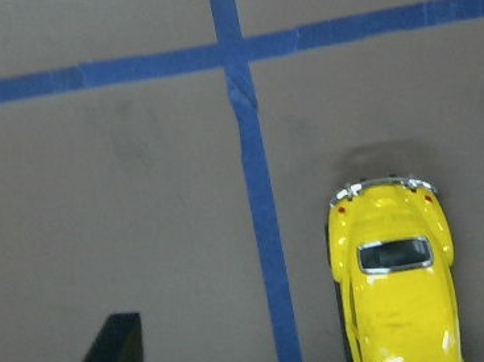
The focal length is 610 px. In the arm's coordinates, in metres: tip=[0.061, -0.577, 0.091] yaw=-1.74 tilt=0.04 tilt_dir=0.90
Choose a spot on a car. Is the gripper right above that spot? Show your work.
Car: at (389, 241)
Going straight down, the gripper lands at: (318, 227)
Gap right in the image ≈ 0.025 m
Gap up in the image ≈ 0.002 m
Image right, in the arm's axes = (cos(yaw), sin(yaw)) = (cos(-1.74), sin(-1.74)) = (-0.168, -0.986)
Image up, in the arm's axes = (-sin(yaw), cos(yaw)) = (0.986, -0.168)
Move = gap right * image right + gap up * image up = 0.025 * (-0.168, -0.986) + 0.002 * (0.986, -0.168) = (-0.002, -0.025) m
New position = tip + move = (0.061, -0.577) + (-0.002, -0.025) = (0.059, -0.602) m
Length of the move = sqrt((-0.002)^2 + (-0.025)^2) = 0.025 m
Lined up (within 0.02 m)? 0.025 >= 0.02, so no
